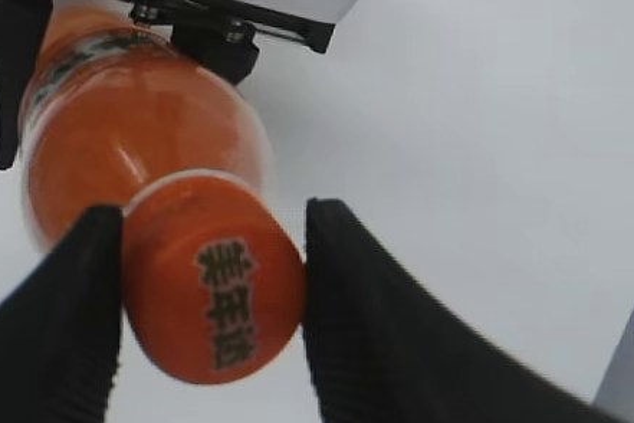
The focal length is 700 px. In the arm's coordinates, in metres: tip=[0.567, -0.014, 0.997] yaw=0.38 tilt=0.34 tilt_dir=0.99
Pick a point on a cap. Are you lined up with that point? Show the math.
Cap: pixel (214, 302)
Spot straight below the gripper: (217, 261)
Offset right in the image ≈ -0.004 m
Offset up in the image ≈ -0.002 m
Image right, in the arm's axes = (cos(yaw), sin(yaw)) = (cos(0.38), sin(0.38)) = (0.929, 0.371)
Image up, in the arm's axes = (-sin(yaw), cos(yaw)) = (-0.371, 0.929)
Move = offset right × image right + offset up × image up = -0.004 × (0.929, 0.371) + (-0.002) × (-0.371, 0.929) = (-0.003, -0.003) m
Target = tip + move = (0.567, -0.014) + (-0.003, -0.003) = (0.564, -0.017) m
Length of the move = √((-0.003)² + (-0.003)²) = 0.004 m
Lined up (within 0.02 m)? 0.004 < 0.02, so yes
